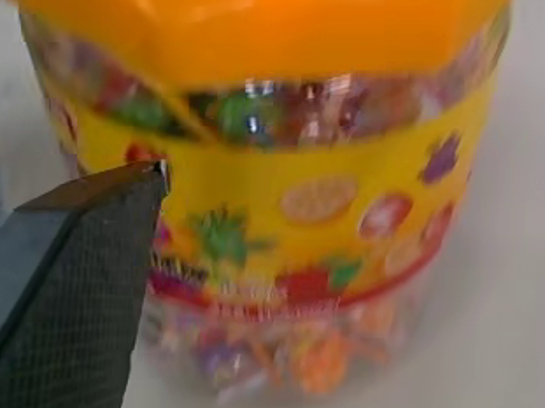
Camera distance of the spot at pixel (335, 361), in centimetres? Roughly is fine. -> 28 cm.
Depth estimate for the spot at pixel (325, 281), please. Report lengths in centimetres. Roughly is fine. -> 21 cm.
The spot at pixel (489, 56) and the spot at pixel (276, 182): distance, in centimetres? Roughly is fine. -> 7 cm.
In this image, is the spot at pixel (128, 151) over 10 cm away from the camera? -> Yep.
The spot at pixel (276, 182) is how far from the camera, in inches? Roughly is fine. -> 7 in.
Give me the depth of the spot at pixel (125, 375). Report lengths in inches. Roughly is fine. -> 4 in.
